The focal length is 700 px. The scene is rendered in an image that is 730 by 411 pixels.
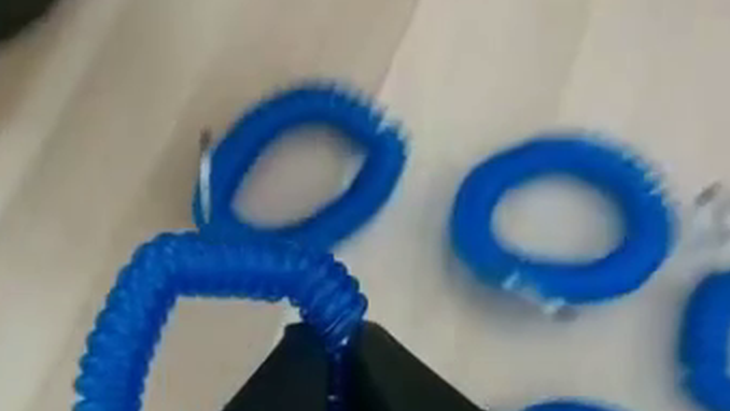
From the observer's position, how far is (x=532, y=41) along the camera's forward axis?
217 millimetres

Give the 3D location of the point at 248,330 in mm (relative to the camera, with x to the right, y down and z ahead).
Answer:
(-30, 32, 173)

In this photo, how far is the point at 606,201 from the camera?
0.196 metres

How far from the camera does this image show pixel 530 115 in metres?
0.208

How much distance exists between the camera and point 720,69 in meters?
0.221

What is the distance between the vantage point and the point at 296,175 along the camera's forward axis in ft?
0.626

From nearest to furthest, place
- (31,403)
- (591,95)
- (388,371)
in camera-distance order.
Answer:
1. (388,371)
2. (31,403)
3. (591,95)

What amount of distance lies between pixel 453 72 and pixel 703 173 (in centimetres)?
7.3

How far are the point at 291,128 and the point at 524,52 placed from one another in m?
0.074

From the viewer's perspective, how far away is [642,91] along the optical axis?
0.215 metres

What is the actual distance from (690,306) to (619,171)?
0.038 m

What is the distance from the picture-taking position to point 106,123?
19.0 cm

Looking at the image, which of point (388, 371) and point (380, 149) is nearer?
point (388, 371)

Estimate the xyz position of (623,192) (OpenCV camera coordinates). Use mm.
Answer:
(66, -3, 194)

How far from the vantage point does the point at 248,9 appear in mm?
210

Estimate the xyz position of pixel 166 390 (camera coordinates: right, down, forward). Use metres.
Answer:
(-0.049, 0.046, 0.164)

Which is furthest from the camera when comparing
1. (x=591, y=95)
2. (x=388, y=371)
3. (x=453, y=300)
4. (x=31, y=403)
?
(x=591, y=95)

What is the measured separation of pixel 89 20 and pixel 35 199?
59mm

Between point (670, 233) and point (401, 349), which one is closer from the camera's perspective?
point (401, 349)

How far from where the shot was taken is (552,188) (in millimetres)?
198

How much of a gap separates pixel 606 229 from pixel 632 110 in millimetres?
40

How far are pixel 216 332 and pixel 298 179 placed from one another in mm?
47

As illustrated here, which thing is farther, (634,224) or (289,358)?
(634,224)
